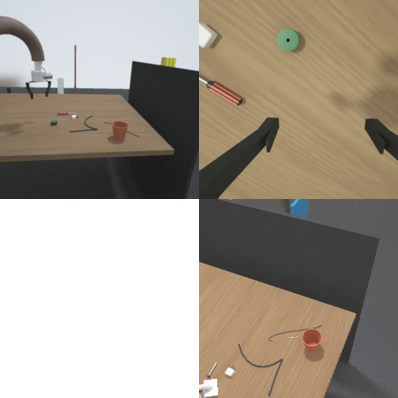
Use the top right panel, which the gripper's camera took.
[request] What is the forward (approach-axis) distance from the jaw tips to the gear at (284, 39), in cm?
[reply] 14 centimetres in the pointing direction.
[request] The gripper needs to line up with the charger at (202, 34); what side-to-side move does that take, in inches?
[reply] It comes to 8 inches to the left.
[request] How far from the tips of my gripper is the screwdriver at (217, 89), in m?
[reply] Distance is 0.24 metres.
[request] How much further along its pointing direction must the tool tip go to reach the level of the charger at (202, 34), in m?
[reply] 0.14 metres ahead.
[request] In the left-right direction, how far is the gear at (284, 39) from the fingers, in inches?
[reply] Roughly 2 inches to the left for the gear at (284, 39).
